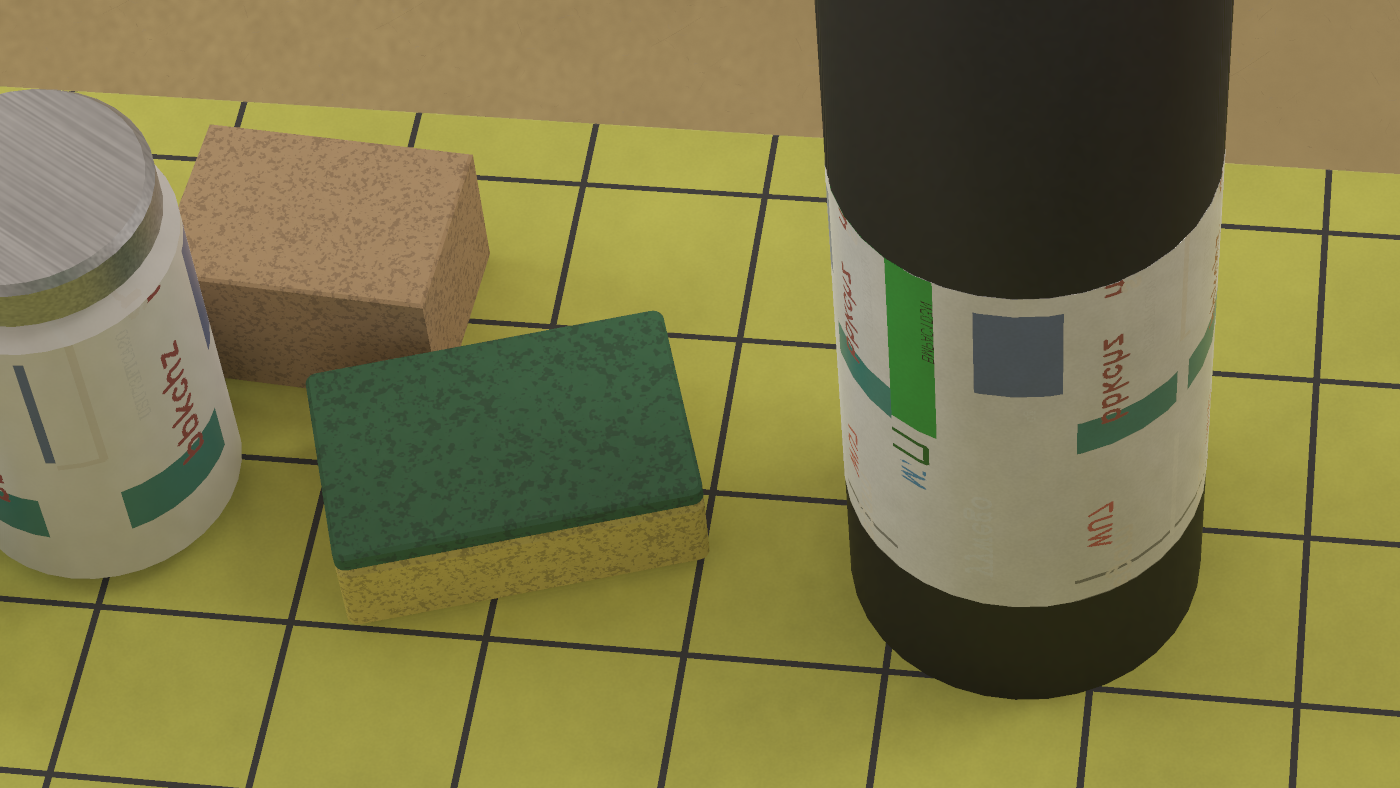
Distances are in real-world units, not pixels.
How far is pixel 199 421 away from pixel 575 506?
97 millimetres

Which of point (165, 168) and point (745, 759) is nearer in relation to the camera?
point (745, 759)

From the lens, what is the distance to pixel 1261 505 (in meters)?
0.97

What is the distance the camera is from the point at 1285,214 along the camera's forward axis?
1.03 meters

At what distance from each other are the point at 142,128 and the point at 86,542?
0.527 feet

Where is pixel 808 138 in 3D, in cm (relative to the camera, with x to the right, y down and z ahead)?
(3.0, -7.1, 105.8)

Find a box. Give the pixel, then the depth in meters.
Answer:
(330,250), 0.990 meters

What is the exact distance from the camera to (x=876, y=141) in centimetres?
79.9

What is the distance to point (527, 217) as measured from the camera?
3.437 ft

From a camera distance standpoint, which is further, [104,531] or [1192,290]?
[104,531]

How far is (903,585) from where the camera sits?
92.4cm

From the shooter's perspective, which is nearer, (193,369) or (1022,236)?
(1022,236)

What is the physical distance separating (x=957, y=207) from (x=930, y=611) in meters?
0.15

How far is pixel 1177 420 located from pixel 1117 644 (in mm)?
77

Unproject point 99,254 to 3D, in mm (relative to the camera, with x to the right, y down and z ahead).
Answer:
(-140, -33, 895)

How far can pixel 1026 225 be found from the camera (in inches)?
31.47

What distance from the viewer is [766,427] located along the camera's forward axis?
3.273 feet

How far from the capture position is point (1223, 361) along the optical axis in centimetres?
100.1
